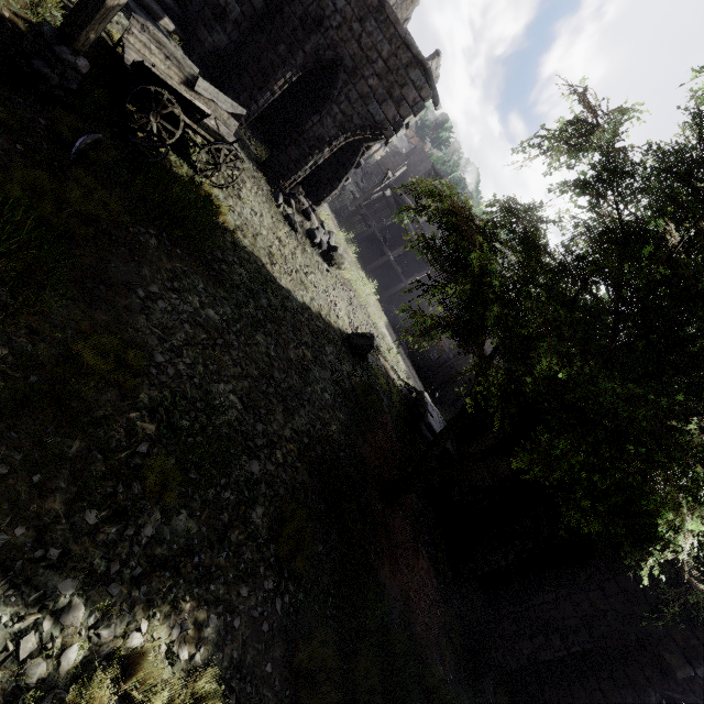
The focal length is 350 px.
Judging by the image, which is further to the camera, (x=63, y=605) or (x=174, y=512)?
(x=174, y=512)

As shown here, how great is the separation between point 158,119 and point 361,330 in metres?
10.5

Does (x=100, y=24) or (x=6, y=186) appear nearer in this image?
(x=6, y=186)

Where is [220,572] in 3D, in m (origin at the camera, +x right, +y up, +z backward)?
(-1.67, -2.80, -4.47)

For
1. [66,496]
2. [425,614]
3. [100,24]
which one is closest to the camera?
[66,496]

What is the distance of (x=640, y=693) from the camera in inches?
375

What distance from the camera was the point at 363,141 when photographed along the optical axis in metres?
15.8

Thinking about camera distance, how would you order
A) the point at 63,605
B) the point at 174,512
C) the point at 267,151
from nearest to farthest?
1. the point at 63,605
2. the point at 174,512
3. the point at 267,151

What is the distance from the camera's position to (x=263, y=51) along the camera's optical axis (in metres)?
12.8

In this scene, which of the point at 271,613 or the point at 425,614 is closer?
the point at 271,613

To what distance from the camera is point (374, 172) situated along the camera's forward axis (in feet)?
178

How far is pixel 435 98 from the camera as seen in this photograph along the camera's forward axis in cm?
1220

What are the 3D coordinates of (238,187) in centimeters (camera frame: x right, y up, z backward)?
(-355, 513, -1098)

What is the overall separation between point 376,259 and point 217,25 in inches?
714

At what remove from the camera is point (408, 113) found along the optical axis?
12422 mm

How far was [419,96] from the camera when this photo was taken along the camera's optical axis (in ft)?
40.3

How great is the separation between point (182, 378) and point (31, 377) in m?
1.94

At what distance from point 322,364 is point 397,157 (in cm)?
5279

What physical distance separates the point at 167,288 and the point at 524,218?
792cm

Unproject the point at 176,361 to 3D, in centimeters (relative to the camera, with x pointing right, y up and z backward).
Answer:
(-278, -15, -557)

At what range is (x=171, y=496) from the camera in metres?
4.31

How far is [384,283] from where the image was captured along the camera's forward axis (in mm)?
28703

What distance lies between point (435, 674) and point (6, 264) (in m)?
10.2
